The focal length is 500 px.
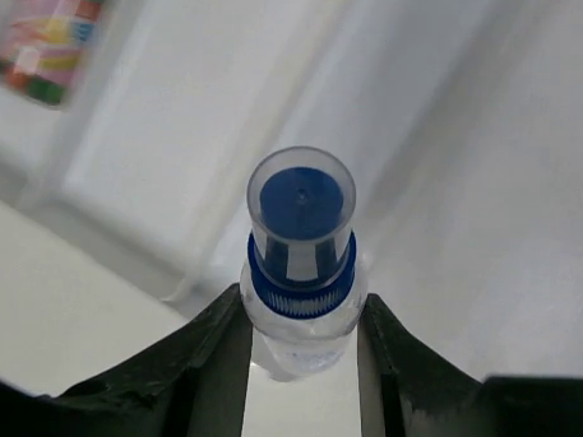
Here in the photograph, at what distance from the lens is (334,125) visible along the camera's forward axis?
28.7 cm

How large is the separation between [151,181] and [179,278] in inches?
2.45

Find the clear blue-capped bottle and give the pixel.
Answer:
[300,289]

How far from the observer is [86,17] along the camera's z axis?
0.910ft

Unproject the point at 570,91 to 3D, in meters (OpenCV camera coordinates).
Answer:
(0.151, -0.069, 0.263)

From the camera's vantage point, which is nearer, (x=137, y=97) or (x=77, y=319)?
(x=137, y=97)

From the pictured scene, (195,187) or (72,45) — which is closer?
(72,45)

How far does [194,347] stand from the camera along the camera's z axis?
9.5 cm

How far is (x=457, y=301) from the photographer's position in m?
0.295

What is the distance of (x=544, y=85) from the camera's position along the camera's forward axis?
10.45 inches

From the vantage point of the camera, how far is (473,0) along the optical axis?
26.2 cm

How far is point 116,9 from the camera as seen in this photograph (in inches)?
11.46

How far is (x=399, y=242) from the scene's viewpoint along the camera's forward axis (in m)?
0.294

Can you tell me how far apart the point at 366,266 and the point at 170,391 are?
9.25 inches

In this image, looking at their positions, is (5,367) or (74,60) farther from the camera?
(5,367)

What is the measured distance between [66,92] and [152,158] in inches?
2.23

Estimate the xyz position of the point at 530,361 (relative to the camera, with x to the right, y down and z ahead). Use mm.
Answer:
(147, 88, 293)

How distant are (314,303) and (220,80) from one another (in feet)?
0.680
